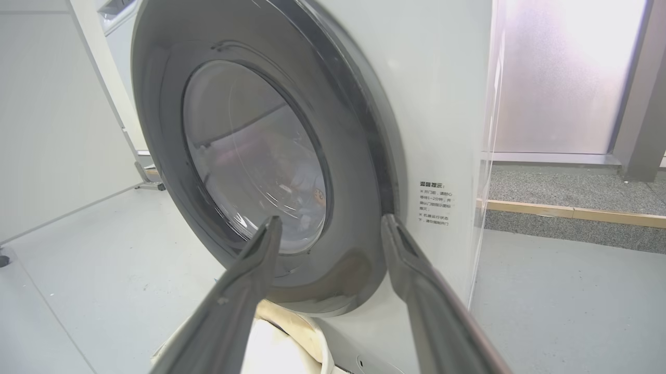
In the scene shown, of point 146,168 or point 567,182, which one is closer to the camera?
point 567,182

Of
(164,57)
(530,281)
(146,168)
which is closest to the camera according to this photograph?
(164,57)

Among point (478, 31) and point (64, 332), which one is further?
point (64, 332)

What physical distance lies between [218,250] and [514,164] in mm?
1164

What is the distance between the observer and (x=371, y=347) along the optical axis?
43.3cm

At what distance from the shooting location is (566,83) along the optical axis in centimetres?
88.1

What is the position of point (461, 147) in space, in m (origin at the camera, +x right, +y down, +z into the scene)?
(0.118, -0.035, 0.227)

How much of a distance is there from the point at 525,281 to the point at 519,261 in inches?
3.22

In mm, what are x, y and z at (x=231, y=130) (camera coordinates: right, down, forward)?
(-174, -99, 452)

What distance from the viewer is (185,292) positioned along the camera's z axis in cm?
90.3

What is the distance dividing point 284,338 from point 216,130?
1.447ft

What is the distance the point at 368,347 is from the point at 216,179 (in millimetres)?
418

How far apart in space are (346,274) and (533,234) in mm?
860

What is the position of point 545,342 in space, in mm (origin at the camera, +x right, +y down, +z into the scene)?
(489, 355, 552)

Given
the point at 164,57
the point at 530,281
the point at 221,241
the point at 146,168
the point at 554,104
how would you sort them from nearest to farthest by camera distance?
the point at 164,57, the point at 221,241, the point at 530,281, the point at 554,104, the point at 146,168

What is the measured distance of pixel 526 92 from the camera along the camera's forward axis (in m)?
0.952

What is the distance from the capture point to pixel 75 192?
1756 millimetres

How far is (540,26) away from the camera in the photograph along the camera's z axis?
844mm

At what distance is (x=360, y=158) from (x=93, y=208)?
8.037 feet

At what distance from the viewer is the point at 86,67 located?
1.702 meters

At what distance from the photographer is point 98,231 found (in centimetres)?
149.8

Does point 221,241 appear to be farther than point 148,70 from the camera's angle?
Yes

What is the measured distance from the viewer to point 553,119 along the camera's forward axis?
948mm
